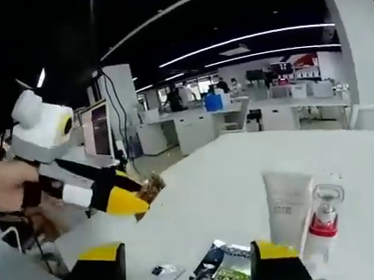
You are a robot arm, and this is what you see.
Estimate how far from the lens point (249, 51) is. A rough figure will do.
Somewhere near 194 inches.
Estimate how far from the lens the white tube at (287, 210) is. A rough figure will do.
Somewhere near 7 inches.
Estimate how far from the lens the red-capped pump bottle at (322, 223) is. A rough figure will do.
Somewhere near 6 inches.
